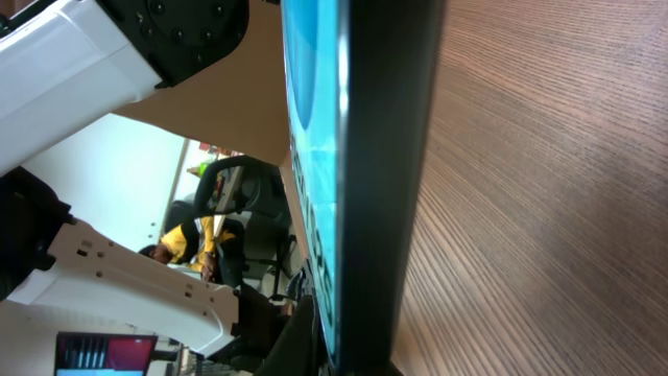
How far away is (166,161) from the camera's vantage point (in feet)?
6.87

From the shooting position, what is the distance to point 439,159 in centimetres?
36.5

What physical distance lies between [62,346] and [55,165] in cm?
118.8

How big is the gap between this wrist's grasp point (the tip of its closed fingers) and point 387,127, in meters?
0.07

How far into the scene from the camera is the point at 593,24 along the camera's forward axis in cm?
25.3

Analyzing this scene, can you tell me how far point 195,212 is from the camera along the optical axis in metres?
2.01

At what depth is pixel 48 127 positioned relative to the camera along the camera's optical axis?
19.4 cm

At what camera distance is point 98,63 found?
17.2cm

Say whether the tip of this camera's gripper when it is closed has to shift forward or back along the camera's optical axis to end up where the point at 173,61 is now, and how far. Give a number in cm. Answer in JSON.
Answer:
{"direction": "forward", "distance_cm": 8.3}

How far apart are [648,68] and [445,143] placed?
17.2 centimetres

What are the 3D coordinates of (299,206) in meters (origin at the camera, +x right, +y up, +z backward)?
(-0.066, -0.040, -0.706)

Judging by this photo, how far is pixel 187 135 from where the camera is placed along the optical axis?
76.5cm

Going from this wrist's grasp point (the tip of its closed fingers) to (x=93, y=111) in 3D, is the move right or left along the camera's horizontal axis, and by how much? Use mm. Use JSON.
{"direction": "left", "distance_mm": 135}

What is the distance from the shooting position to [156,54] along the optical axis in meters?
0.17

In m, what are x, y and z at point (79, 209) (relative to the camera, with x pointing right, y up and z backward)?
(-1.497, -0.134, -2.000)

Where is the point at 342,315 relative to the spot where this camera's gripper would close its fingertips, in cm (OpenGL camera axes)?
(0.2, 1.7, 4.8)

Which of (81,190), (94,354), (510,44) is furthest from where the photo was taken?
(81,190)

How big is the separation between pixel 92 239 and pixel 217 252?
1.92 meters

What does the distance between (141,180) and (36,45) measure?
216.5 centimetres

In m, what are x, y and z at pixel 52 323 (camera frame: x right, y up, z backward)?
(-1.901, -0.932, -2.292)

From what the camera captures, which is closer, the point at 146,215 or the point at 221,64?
the point at 221,64

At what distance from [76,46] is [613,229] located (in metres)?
0.32

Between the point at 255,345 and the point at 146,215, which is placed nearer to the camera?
the point at 255,345

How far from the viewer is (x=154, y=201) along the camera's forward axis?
214.0 cm

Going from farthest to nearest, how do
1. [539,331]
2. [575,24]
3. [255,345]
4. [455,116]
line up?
[255,345] → [455,116] → [575,24] → [539,331]

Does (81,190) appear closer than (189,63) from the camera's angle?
No

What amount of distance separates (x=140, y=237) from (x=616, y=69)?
8.017ft
